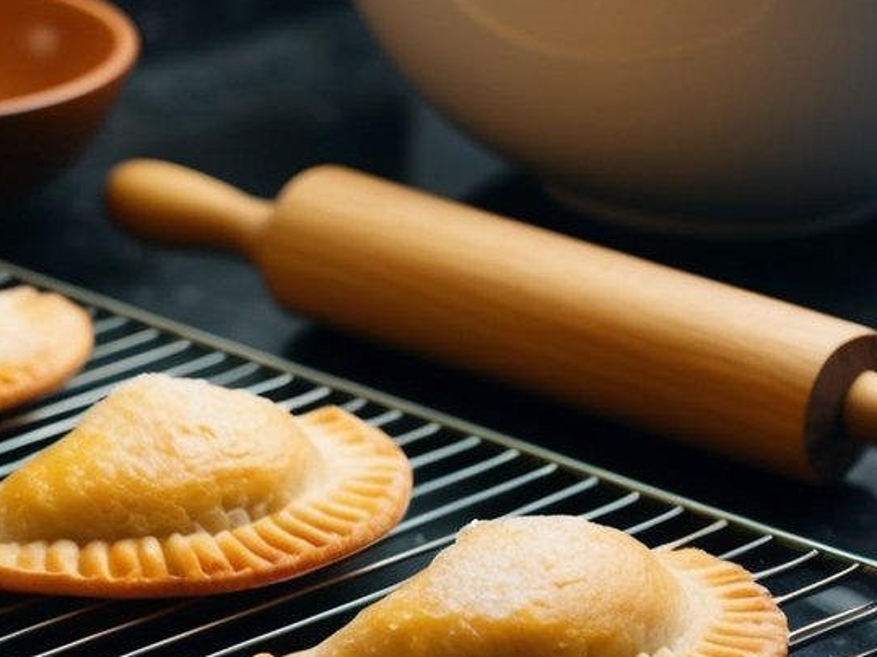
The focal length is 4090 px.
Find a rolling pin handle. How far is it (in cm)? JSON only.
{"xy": [184, 207], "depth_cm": 110.3}
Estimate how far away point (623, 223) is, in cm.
113.0
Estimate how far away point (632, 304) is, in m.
1.002
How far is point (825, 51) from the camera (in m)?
1.039
